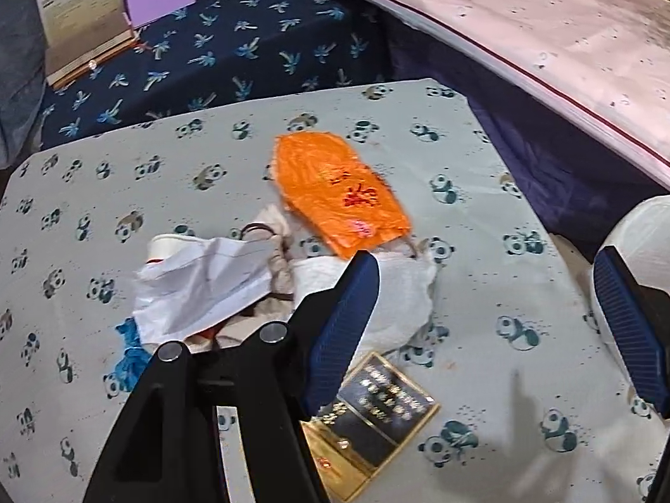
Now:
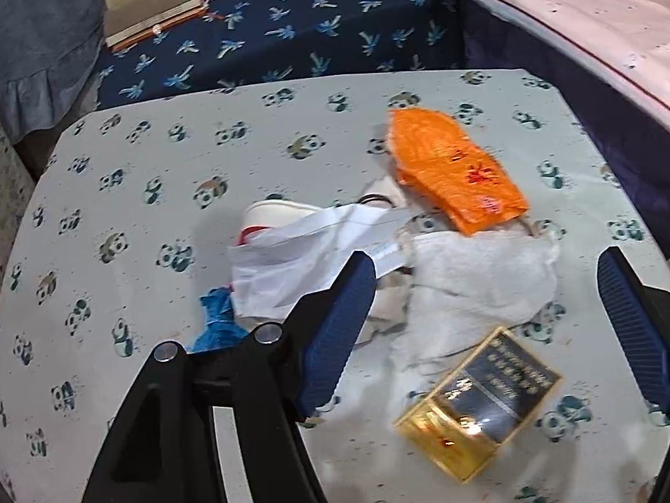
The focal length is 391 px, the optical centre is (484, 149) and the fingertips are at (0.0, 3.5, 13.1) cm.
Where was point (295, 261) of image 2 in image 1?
[177, 292]
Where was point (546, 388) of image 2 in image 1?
[421, 414]
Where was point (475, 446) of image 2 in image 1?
[352, 469]
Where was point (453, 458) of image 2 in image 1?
[332, 479]
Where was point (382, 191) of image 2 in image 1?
[265, 219]
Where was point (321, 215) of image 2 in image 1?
[190, 248]
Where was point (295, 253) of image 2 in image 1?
[176, 284]
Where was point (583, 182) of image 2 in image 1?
[479, 194]
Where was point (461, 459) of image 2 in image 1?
[340, 480]
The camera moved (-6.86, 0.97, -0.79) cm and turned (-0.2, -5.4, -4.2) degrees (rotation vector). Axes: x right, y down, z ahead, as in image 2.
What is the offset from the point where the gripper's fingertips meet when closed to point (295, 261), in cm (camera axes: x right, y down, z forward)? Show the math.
Match in image 1: (177, 292)
Lens distortion: too large to triangulate
Estimated depth ≈ 19.1 cm
Right of the camera ≈ -10.4 cm
Down from the camera ≈ 6.2 cm
From the fingertips = (right, down, depth) − fingertips = (-10.4, 6.2, 19.1) − (0.0, 3.5, 13.1) = (-10.4, 2.7, 6.0) cm
Between the fingers? no
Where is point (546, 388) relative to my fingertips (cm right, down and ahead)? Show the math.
Match in image 1: (421, 414)
Lens distortion: too large to triangulate
Estimated depth ≈ 20.3 cm
Right of the camera ≈ 3.8 cm
Down from the camera ≈ 14.5 cm
From the fingertips = (right, down, depth) − fingertips = (3.8, 14.5, 20.3) − (0.0, 3.5, 13.1) = (3.8, 11.0, 7.2) cm
Between the fingers? no
